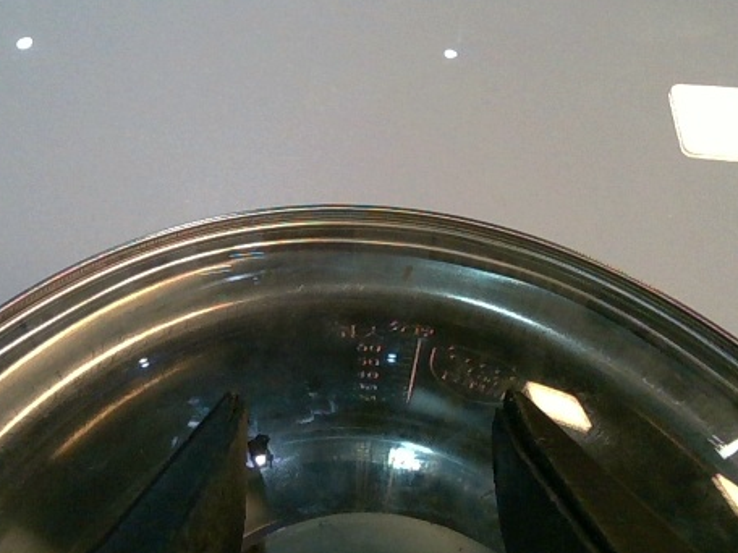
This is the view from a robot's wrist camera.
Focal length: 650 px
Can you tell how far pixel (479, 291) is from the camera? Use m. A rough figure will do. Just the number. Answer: 0.17
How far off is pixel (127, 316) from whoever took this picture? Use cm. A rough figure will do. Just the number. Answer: 15
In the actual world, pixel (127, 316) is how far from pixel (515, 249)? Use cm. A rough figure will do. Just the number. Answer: 10
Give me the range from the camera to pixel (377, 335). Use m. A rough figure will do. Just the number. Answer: 0.17
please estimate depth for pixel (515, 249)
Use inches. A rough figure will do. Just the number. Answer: 7
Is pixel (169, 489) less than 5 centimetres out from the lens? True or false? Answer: false
